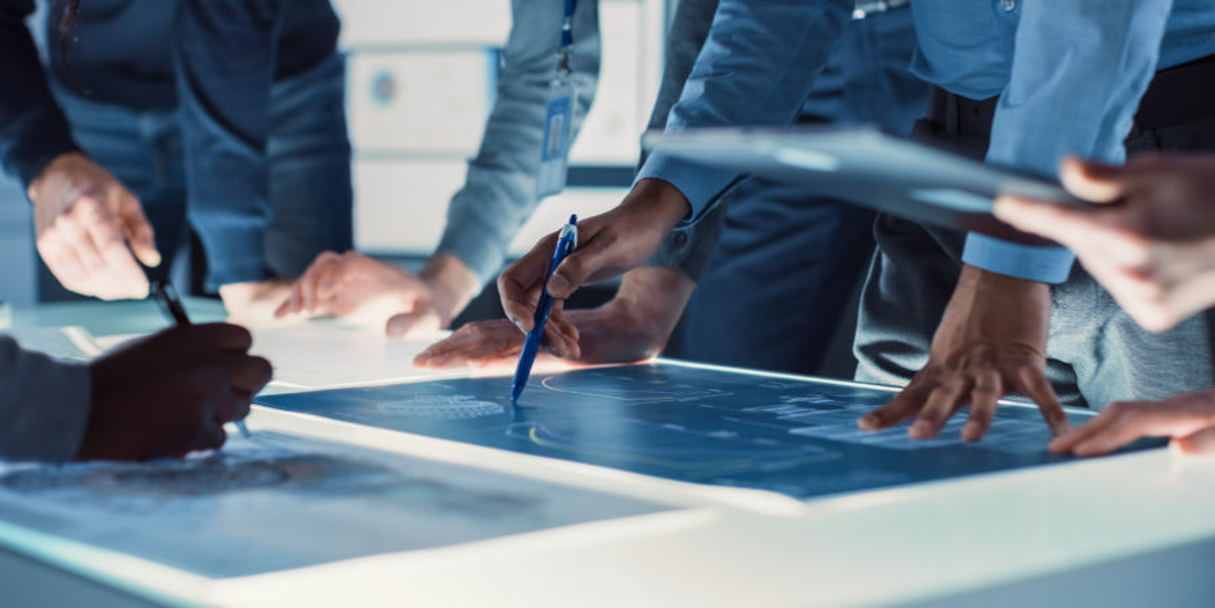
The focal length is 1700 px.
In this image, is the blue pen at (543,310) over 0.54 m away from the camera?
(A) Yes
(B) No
A
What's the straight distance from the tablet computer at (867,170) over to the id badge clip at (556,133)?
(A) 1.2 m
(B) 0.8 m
B
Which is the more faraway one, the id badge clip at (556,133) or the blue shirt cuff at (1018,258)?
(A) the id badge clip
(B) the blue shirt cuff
A
